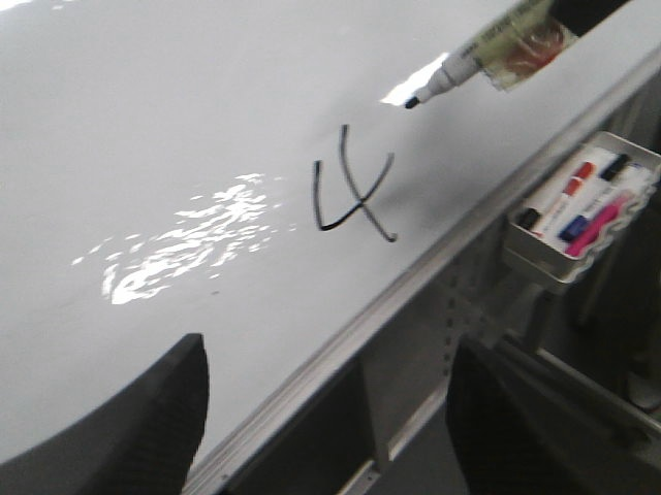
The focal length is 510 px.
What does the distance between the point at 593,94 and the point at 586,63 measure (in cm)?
2.6

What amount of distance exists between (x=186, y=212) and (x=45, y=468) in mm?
227

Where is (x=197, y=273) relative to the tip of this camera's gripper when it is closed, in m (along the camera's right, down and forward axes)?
(-0.074, -0.007, 0.168)

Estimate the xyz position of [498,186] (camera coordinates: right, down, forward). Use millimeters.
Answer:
(121, -30, 370)

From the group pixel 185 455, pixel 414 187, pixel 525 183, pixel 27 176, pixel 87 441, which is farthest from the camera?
pixel 525 183

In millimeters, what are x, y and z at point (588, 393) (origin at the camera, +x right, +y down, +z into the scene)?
(526, 342, 1054)

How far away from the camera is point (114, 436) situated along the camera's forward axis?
7.2 cm

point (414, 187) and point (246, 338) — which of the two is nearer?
point (246, 338)

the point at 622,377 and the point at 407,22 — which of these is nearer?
the point at 407,22

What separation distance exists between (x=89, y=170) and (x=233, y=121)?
81 millimetres

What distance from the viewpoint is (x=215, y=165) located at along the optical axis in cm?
29.0

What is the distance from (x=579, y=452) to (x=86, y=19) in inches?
11.24

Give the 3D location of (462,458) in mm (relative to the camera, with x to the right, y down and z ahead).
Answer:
(27, 48, 105)

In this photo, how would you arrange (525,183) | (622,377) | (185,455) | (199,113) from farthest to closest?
(622,377) > (525,183) > (199,113) > (185,455)

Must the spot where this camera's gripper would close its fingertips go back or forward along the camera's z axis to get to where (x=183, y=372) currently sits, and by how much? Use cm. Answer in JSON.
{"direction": "back", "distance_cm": 2.3}

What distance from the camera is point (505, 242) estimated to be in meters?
0.561

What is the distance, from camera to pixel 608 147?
605mm

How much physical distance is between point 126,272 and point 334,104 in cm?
15.4

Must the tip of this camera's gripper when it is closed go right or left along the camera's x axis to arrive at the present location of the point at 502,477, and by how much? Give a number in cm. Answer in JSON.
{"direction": "right", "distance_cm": 2.9}

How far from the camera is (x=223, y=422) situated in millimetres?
285

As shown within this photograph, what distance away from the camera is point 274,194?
300 mm

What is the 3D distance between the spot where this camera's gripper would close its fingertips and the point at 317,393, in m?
0.188

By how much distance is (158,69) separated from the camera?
0.915 feet

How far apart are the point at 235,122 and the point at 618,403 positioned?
1.035 m

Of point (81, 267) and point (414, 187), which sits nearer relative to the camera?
point (81, 267)

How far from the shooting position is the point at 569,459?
0.230ft

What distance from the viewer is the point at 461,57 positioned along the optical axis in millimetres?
243
